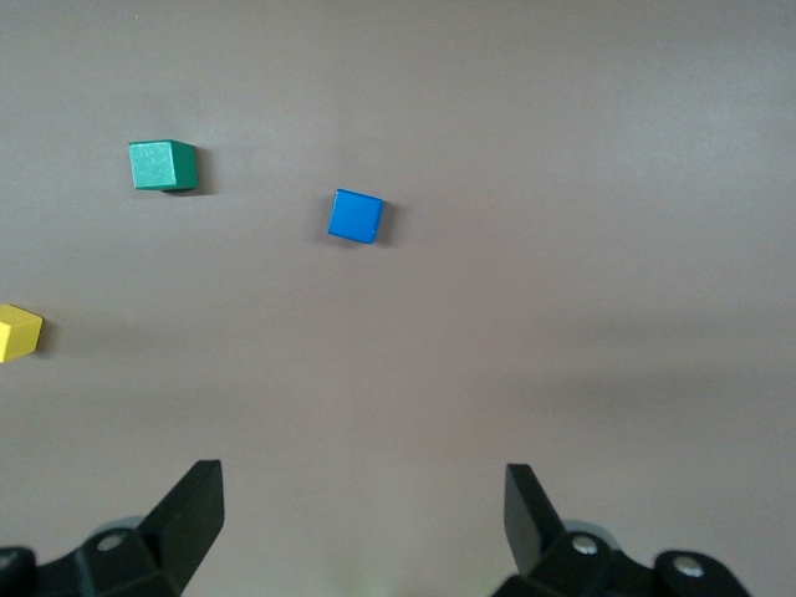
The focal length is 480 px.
Side to side, the width of the small blue cube seen at <355, 218> is about 5.0 centimetres.
Measured in 3D, the distance from the small blue cube seen at <355, 218> to the yellow cube seen at <20, 326> is 42.3 centimetres.
The scene depth at the green cube seen at <164, 164> is 51.5 centimetres.
